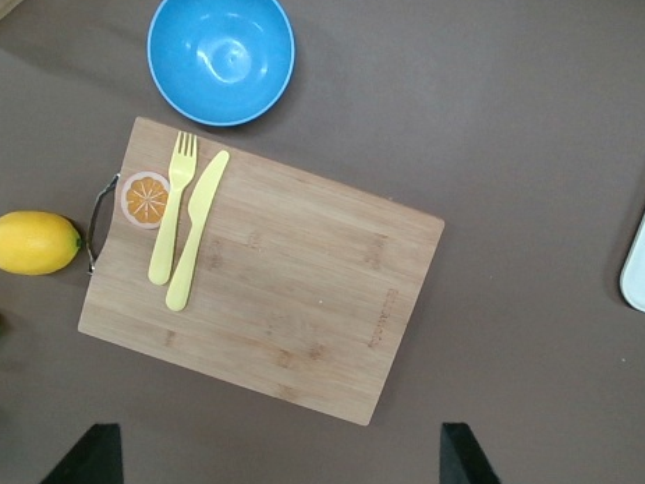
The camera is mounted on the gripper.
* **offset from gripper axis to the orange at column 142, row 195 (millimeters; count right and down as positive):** (-166, -63)
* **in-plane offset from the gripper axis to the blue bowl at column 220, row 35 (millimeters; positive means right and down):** (-83, -219)
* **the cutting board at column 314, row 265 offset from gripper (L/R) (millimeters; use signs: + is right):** 7
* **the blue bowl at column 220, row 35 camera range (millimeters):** 522
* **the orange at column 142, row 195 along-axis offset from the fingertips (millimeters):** 389
